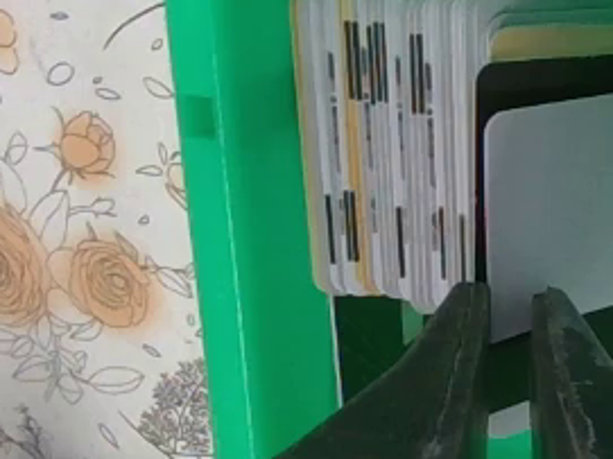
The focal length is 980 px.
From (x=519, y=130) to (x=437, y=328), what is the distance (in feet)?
0.10

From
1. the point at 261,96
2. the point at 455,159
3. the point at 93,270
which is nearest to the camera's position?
the point at 455,159

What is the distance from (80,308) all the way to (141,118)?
6.5 centimetres

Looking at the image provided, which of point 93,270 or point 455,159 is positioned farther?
point 93,270

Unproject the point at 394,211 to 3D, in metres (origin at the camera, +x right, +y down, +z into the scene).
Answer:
(0.014, -0.003, 0.152)

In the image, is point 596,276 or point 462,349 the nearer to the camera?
point 462,349

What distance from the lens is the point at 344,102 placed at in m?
0.15

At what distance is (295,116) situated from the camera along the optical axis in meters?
0.16

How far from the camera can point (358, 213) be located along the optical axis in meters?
0.16

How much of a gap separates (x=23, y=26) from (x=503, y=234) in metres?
0.18

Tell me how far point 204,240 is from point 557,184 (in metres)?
0.06

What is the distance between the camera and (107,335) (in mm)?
298

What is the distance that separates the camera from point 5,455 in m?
0.34

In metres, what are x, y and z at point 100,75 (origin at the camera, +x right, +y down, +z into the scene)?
(-0.051, -0.040, 0.267)

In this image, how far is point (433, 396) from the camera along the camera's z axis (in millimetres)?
98

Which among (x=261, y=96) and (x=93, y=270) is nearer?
(x=261, y=96)

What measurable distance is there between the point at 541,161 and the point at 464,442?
5.1cm

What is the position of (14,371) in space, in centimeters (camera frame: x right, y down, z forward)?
(-8.5, 4.3, 32.3)

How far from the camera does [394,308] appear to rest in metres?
0.18

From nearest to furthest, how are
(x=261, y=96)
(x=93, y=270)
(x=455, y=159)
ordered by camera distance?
(x=455, y=159)
(x=261, y=96)
(x=93, y=270)

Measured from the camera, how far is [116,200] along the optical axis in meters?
0.28

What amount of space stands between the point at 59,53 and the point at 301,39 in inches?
5.25

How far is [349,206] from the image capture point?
0.519 feet
